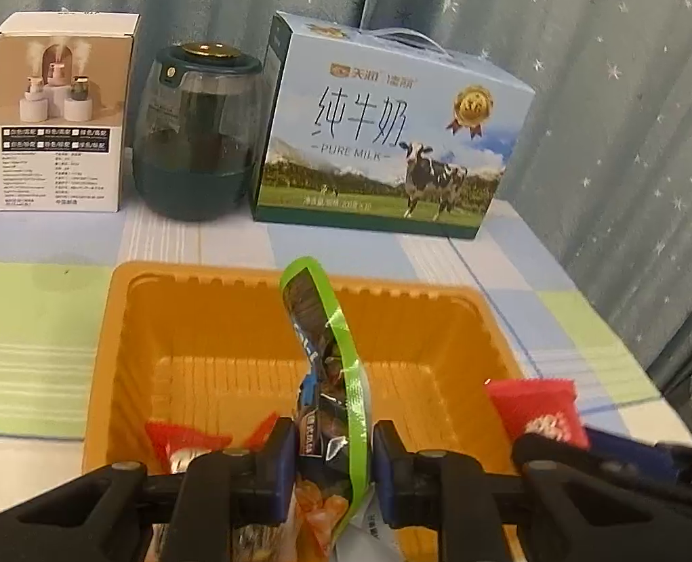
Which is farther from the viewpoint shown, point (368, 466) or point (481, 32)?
point (481, 32)

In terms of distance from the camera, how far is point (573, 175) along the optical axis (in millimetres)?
830

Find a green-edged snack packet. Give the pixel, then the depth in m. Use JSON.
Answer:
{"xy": [331, 347], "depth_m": 0.144}

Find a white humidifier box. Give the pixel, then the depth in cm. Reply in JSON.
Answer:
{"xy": [59, 114], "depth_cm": 39.1}

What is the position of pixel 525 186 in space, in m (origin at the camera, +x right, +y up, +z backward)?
(0.315, 0.168, -0.841)

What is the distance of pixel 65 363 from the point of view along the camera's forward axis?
0.314 m

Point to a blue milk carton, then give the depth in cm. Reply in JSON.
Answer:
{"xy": [385, 131], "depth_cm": 49.5}

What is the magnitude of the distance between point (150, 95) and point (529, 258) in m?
0.483

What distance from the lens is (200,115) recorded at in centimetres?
42.4

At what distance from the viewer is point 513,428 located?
0.682 feet

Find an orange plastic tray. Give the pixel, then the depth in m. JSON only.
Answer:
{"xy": [215, 313], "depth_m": 0.337}

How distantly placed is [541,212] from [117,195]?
0.718 metres

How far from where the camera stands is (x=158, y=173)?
0.449 meters

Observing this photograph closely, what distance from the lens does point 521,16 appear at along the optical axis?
0.637m

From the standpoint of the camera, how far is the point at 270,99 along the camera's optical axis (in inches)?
18.05

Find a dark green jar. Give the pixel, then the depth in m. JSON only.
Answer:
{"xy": [198, 134], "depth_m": 0.434}

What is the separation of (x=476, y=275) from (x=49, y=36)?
49.6cm

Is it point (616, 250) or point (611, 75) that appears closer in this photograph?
point (611, 75)

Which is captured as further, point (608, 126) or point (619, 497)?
point (608, 126)

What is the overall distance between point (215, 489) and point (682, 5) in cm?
103.3

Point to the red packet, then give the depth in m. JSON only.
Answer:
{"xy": [537, 412], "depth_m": 0.200}

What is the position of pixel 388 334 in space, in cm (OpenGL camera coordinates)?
(3.2, -4.1, -38.2)

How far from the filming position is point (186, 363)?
0.344 m
